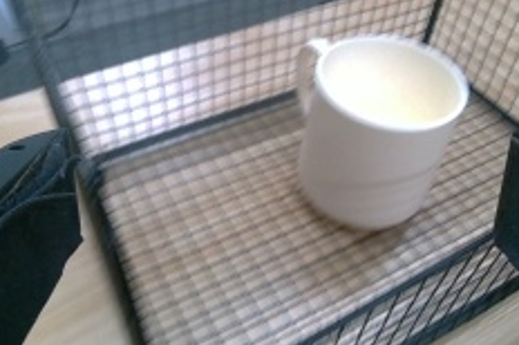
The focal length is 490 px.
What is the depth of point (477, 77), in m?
0.425
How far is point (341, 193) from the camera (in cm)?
28.3
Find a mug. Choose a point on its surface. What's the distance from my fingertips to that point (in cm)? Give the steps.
Where the fingertips would meet: at (278, 178), depth ≈ 11.4 cm
Mug: at (376, 146), depth ≈ 24.8 cm
Ahead = object depth - fingertip depth = 24.8 - 11.4 = 13.4 cm
Right of the fingertips ≈ 6.2 cm
Down from the fingertips ≈ -0.7 cm
Total distance = √(ahead² + right² + down²) = √(13.4² + 6.2² + (-0.7)²) = 14.8 cm
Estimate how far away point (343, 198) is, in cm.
28.4
